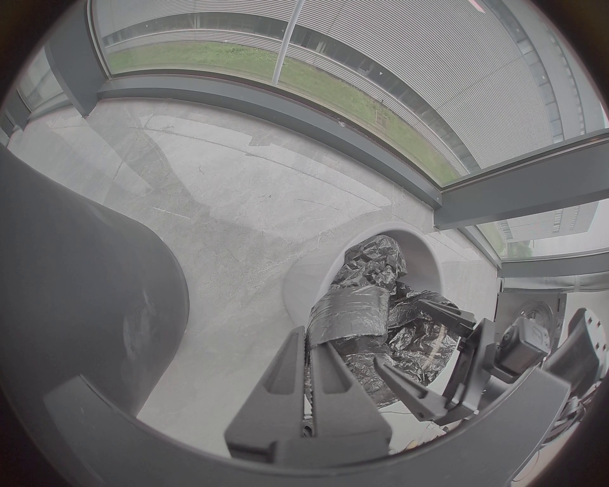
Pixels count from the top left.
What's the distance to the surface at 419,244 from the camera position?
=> 18.7 cm
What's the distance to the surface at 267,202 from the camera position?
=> 36.0 cm
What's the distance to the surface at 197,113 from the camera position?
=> 31.0 cm
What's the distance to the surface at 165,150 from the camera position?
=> 28.4 cm
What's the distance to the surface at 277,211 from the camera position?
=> 36.6 cm
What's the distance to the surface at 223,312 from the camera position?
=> 31.3 cm
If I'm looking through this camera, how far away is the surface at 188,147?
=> 30.4 cm
